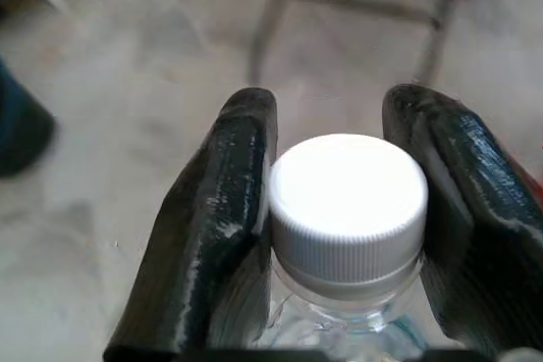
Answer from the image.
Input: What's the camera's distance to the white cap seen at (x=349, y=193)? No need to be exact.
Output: Roughly 7 centimeters.
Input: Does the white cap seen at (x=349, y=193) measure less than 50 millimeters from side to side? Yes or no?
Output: Yes
